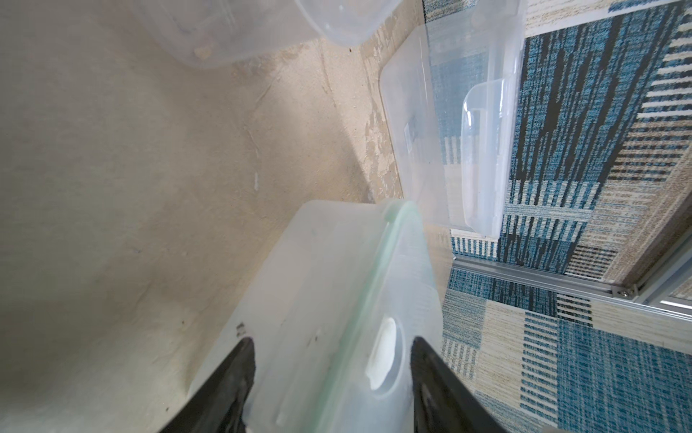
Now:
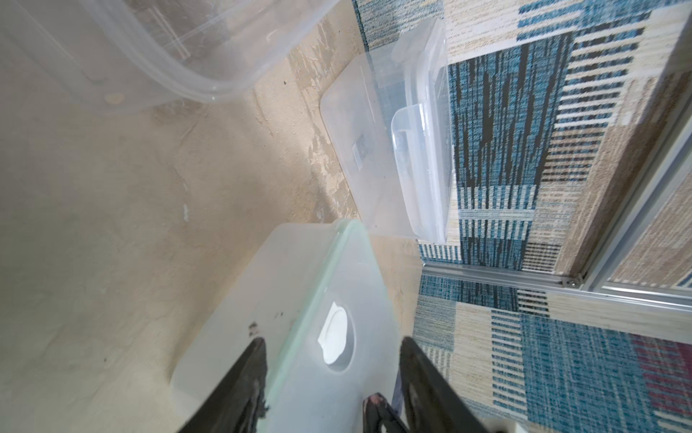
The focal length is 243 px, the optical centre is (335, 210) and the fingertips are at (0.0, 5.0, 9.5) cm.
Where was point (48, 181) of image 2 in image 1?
[141, 135]
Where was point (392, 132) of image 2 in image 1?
[462, 111]
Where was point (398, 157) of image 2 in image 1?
[466, 139]
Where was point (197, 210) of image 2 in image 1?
[266, 180]
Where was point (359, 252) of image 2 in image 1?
[411, 244]
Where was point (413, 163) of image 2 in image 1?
[481, 147]
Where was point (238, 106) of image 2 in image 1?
[307, 72]
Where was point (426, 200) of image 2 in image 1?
[487, 188]
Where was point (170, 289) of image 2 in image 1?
[239, 258]
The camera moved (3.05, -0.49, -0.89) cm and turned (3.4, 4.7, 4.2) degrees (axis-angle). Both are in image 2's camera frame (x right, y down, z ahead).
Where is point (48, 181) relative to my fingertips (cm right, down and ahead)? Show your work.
Same point in image 1: (141, 135)
Lens distortion: small
Without the rotation = (141, 135) rotated by (-3.4, -4.7, -4.2) degrees = (105, 161)
Shift in x = 105 - 48 = 57 px
Pixels from centre = 105 - 335 = -230 px
Depth = (focal length * move right - pixels from centre * move ahead) / shift = (243 * 3.05 - (-230) * (-0.89)) / 57 = (741.15 - 204.7) / 57 = 536.45 / 57 = 9.4 cm
Right of the camera: about -11.2 cm
Down from the camera: about -1.0 cm
Offset = (right, down, depth) - fingertips = (-11.2, -1.0, 9.4) - (0.0, 5.0, 9.5) = (-11.2, -6.0, -0.1) cm
Between the fingers? no
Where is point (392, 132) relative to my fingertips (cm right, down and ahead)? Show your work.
Same point in image 1: (462, 111)
Lens distortion: small
Without the rotation = (462, 111) rotated by (-3.4, -4.7, -4.2) degrees = (429, 123)
Shift in x = 429 - 392 = 37 px
Pixels from centre = 429 - 335 = 94 px
Depth = (focal length * move right - pixels from centre * move ahead) / shift = (243 * 3.05 - 94 * (-0.89)) / 37 = (741.15 - (-83.66)) / 37 = 824.81 / 37 = 22.3 cm
Right of the camera: about 5.2 cm
Down from the camera: about -6.7 cm
Offset = (right, down, depth) - fingertips = (5.2, -6.7, 22.3) - (0.0, 5.0, 9.5) = (5.2, -11.7, 12.8) cm
Between the fingers? no
